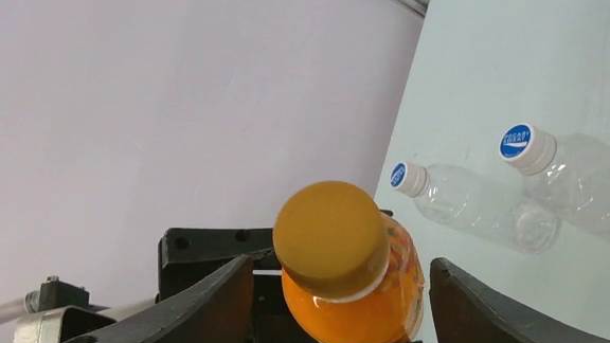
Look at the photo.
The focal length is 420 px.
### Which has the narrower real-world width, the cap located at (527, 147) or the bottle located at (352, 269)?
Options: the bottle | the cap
the cap

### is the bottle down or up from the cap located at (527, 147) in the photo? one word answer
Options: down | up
down

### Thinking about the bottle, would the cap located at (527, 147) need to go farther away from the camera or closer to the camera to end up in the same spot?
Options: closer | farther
closer

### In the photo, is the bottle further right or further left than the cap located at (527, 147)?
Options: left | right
left

